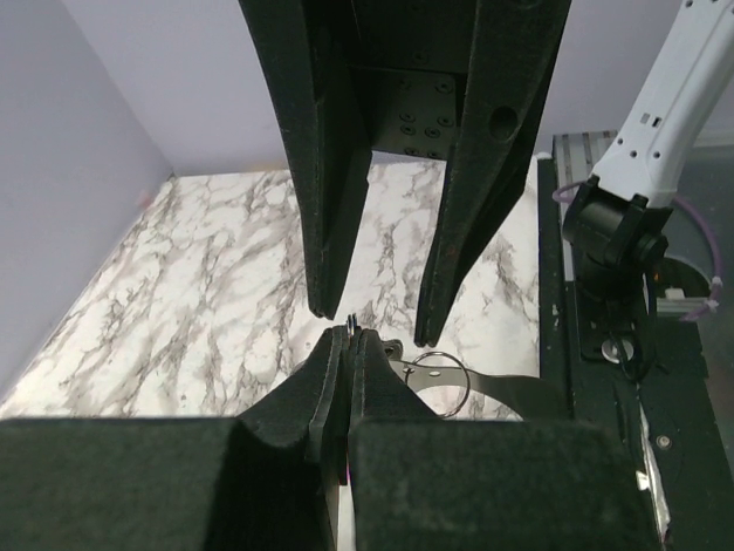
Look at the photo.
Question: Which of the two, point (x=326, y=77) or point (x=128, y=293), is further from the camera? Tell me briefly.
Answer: It would be point (x=128, y=293).

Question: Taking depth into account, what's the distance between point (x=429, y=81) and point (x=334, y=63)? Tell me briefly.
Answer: approx 0.029 m

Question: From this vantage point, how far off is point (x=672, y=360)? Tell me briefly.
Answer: It's 0.454 m away.

